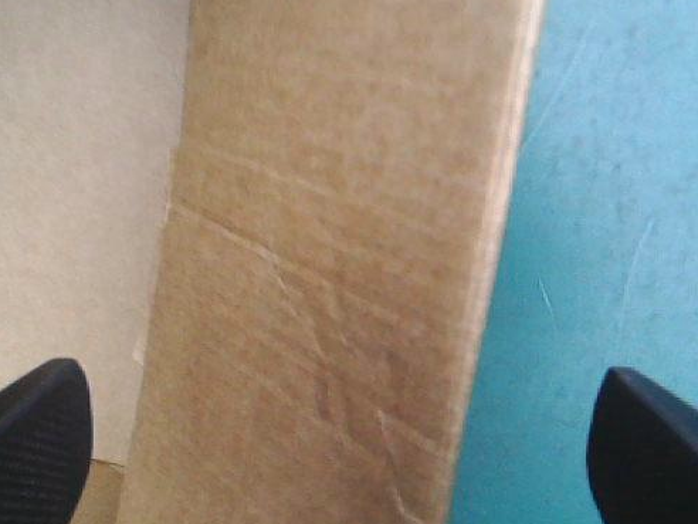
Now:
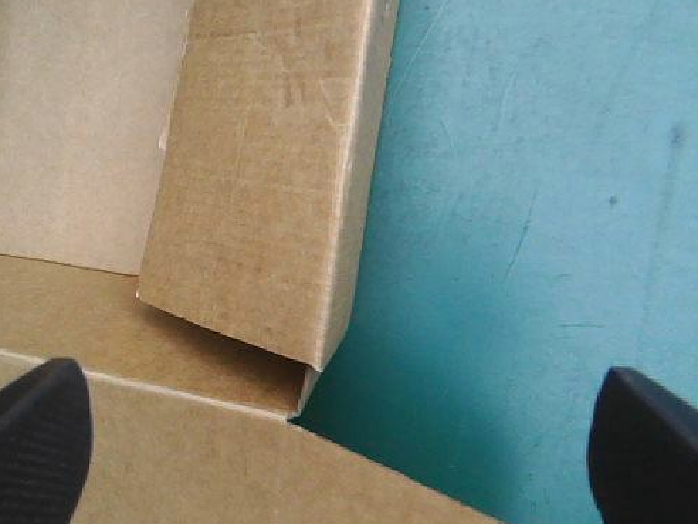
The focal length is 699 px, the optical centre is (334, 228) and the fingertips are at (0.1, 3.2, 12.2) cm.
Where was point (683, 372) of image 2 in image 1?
out of view
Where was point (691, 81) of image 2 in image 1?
out of view
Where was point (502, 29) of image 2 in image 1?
[642, 146]
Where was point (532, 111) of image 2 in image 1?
[677, 275]
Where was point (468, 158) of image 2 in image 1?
[575, 337]
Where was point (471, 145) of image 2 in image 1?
[581, 319]
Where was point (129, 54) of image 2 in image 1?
[87, 161]
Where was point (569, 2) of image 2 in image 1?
out of view
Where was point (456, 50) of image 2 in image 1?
[566, 176]
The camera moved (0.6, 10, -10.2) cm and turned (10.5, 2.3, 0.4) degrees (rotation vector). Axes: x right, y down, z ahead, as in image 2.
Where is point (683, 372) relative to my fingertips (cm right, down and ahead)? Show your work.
Same point in image 1: out of view, so can't triangulate
Depth by eye ≈ 29.3 cm
Right of the camera = (x - centre x) × depth / focal length = (683 - 334) × 29.3 / 699 = 14.6 cm
Down from the camera = (y - centre y) × depth / focal length = (372 - 228) × 29.3 / 699 = 6.0 cm
From the fingertips = (right, down, depth) - fingertips = (14.6, 6.0, 29.3) - (0.1, 3.2, 12.2) = (14.5, 2.8, 17.1) cm
Is that point where the fingertips would close? no
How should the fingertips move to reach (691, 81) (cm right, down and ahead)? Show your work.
Same point in image 1: out of view, so can't triangulate
Depth by eye ≈ 29.6 cm
Right of the camera ≈ 15.0 cm
Down from the camera ≈ -6.1 cm
From the fingertips = (right, down, depth) - fingertips = (15.0, -6.1, 29.6) - (0.1, 3.2, 12.2) = (14.9, -9.3, 17.4) cm
Is that point where the fingertips would close? no
